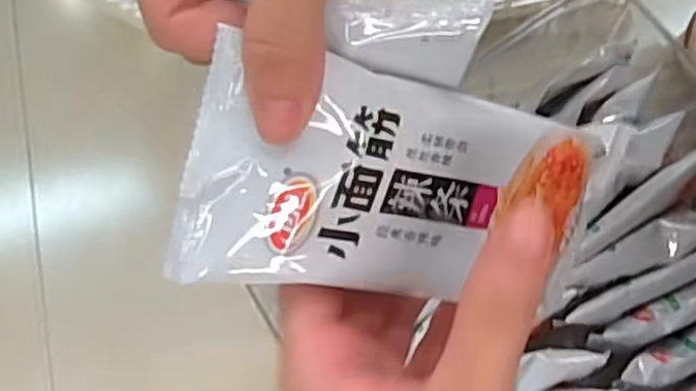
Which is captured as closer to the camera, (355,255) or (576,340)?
(355,255)

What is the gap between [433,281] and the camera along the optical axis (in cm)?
23.1

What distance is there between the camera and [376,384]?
20.4 cm

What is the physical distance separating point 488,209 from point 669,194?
0.892 ft

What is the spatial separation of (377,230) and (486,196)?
3.6cm

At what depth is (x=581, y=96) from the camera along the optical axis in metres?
0.474

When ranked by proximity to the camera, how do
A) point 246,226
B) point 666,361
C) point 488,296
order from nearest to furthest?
point 488,296 < point 246,226 < point 666,361

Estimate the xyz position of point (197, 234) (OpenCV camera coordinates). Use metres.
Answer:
(-0.042, 0.011, 0.207)

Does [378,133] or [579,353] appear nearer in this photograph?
[378,133]

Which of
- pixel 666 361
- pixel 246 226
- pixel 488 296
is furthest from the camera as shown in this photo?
pixel 666 361

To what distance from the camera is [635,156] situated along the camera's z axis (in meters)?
0.458

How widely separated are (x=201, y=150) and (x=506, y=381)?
99 millimetres

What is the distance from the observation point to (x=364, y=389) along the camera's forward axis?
0.664 ft

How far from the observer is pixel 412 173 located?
0.699 ft

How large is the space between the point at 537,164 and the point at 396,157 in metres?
0.050

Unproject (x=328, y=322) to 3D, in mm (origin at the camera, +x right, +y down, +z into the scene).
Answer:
(-6, 38, 220)

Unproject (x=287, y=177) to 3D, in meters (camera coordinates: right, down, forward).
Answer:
(-0.017, -0.005, 0.204)

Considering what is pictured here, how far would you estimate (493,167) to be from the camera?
0.224 metres

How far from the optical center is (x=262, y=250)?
209 mm

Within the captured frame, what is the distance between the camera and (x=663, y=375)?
42.7cm

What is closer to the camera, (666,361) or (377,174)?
(377,174)

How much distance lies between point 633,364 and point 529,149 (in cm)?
25.8

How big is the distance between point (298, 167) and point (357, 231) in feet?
0.090
